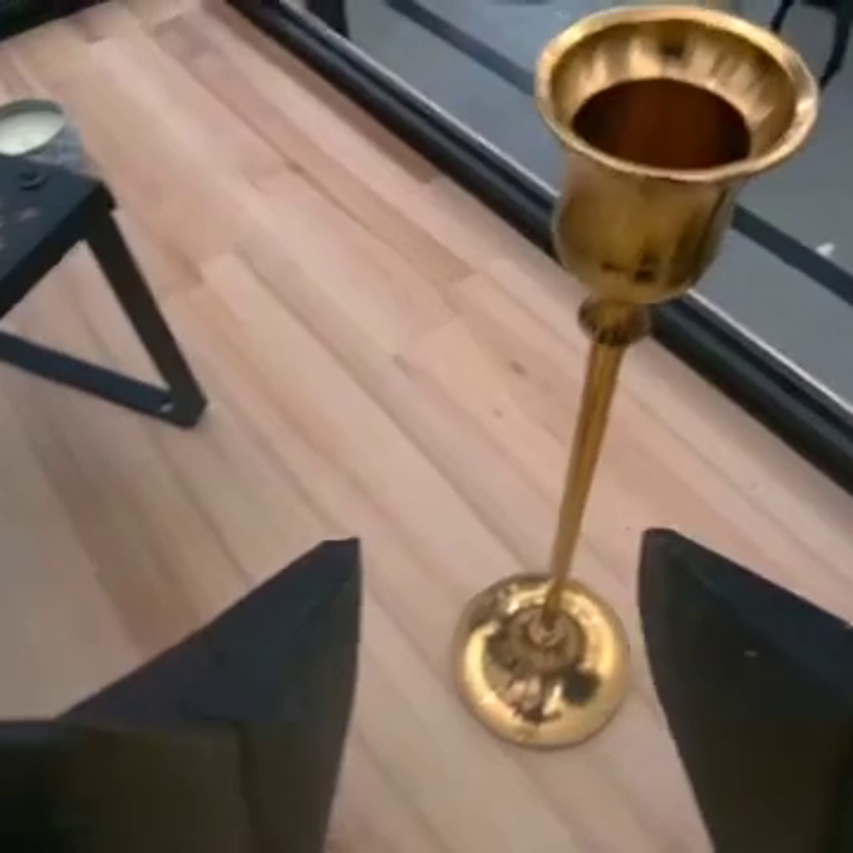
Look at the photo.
The Euclidean distance from the gripper fingertips to the candle stick holder at (674, 91) is 7cm.
